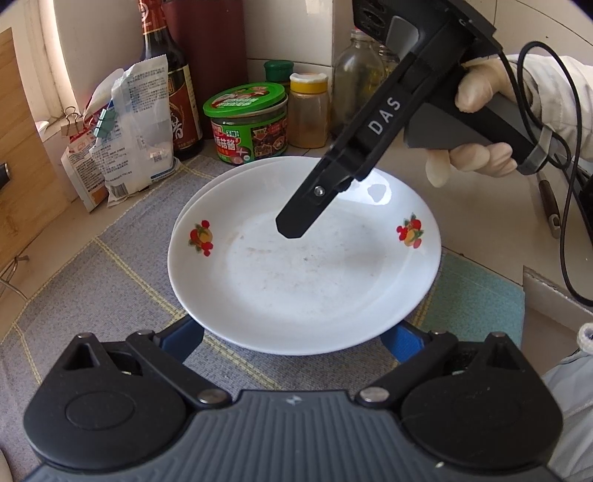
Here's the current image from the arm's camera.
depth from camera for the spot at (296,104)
Roughly 31.3 centimetres
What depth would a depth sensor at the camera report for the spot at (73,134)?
Roughly 24.4 centimetres
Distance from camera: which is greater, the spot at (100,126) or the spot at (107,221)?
The spot at (107,221)
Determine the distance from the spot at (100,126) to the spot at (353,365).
Roughly 33.2 centimetres
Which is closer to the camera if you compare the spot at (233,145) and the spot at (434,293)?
The spot at (434,293)
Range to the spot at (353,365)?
Roughly 17.3 centimetres
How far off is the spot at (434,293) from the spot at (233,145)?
Roughly 26.4 centimetres
